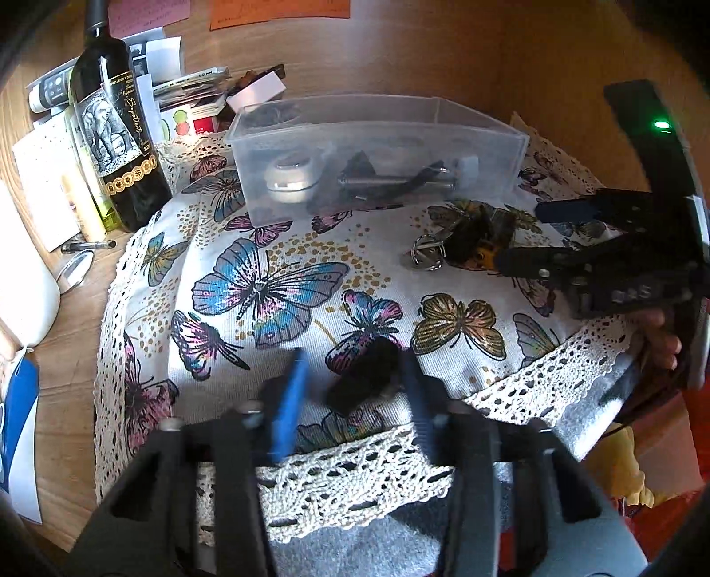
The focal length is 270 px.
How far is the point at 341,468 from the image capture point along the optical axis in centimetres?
8.9

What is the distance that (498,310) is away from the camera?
0.15 m

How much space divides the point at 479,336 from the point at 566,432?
74mm

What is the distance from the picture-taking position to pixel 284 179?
172 mm

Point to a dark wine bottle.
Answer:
(116,133)

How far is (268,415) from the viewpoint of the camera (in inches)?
2.93

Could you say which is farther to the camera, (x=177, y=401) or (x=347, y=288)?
(x=347, y=288)

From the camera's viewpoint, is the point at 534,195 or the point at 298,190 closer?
the point at 298,190

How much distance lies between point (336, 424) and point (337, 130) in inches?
6.47

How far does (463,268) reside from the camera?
170 millimetres

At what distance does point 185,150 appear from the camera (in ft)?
0.78

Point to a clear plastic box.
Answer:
(377, 151)

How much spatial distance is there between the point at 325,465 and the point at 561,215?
0.24m

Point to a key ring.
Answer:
(475,240)

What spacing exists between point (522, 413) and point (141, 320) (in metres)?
0.21

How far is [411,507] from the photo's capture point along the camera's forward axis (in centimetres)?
7.8

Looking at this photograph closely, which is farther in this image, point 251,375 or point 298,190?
point 298,190

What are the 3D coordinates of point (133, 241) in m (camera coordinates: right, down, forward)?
(-0.210, -0.043, 0.193)

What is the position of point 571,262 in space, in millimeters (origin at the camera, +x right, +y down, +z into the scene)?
(106, -12, 103)

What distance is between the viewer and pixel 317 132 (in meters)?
0.15
